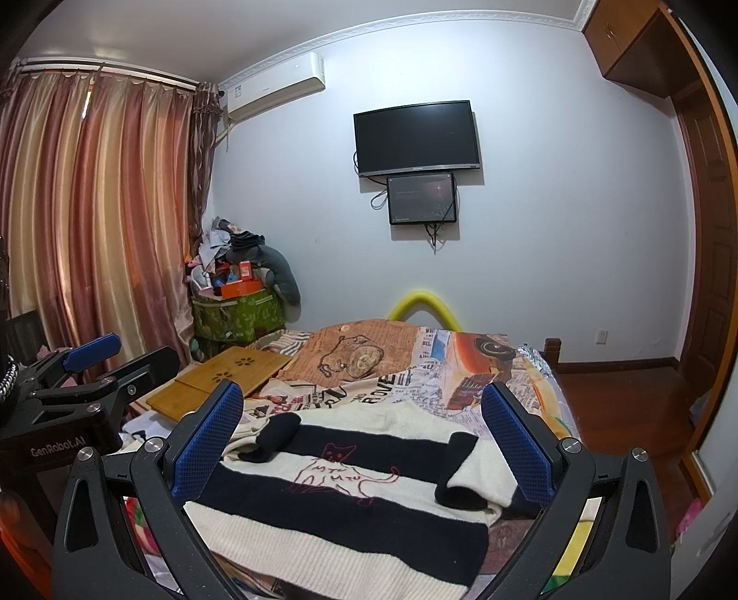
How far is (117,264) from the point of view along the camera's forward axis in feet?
4.104

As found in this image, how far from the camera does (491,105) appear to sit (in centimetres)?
127.4

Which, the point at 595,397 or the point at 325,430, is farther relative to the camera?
the point at 595,397

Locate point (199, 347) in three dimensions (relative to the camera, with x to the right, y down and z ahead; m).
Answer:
(-1.223, 0.312, 1.894)

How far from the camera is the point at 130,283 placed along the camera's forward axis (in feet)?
4.405

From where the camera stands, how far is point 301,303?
2.057 meters

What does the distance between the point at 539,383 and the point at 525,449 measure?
0.743 m

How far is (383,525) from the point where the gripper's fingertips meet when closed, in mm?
226

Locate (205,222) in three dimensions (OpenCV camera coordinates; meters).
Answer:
(-1.302, -0.694, 2.051)

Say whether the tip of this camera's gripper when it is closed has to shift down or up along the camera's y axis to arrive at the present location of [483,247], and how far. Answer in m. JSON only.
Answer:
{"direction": "up", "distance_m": 0.382}

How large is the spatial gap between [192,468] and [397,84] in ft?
6.629

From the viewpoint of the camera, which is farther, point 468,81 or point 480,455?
point 468,81

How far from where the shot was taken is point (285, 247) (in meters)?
1.988

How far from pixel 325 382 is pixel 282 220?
1469mm

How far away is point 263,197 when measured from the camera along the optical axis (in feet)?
6.389

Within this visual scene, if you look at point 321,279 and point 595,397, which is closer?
point 595,397

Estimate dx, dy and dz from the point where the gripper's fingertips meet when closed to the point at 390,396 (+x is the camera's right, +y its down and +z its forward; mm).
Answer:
(69, 178, 521)

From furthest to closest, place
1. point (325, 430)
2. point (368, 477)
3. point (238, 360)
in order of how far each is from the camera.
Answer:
point (238, 360) → point (325, 430) → point (368, 477)

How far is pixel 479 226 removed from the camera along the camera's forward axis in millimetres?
1522

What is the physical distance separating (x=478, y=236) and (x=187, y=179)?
2.170 meters

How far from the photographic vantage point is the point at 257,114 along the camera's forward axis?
178.4 cm

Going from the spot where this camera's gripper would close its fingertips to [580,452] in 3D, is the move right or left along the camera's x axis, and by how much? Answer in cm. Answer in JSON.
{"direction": "right", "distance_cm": 7.0}

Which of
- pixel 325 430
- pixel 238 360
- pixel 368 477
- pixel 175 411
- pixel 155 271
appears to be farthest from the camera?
pixel 155 271

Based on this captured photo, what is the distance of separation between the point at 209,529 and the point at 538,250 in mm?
1823

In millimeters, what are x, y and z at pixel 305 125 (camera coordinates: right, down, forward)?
(-393, -1270, 1697)

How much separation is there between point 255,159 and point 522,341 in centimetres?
230.6

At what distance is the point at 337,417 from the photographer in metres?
0.548
